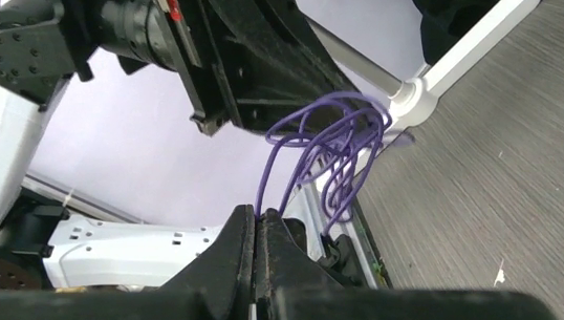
For this image, is the camera closer to the spot at pixel column 330, row 49 or not, when compared with the spot at pixel column 177, row 136? Write 1 for yes and 0 for no. -> 1
Looking at this photo, what's the depth of the spot at pixel column 407, row 280? -> 18.3 inches.
Now find how far the spot at pixel column 330, row 49 is from the spot at pixel column 327, row 1. -> 6.4 inches.
does the spot at pixel column 310, row 227 sit further than 20 inches away from the lens
Write 1 for yes and 0 for no. -> 1
What distance separates the spot at pixel column 412, row 162 from the camera? -> 21.7 inches.
Are the camera and the spot at pixel column 127, row 108 more than 20 inches apart? Write 1 for yes and 0 for no. -> 1
camera to the spot at pixel column 327, row 1 distance pls -> 25.6 inches.
Please estimate how far the spot at pixel column 177, row 136 lies from the spot at pixel column 407, row 280. -> 16.7 inches.
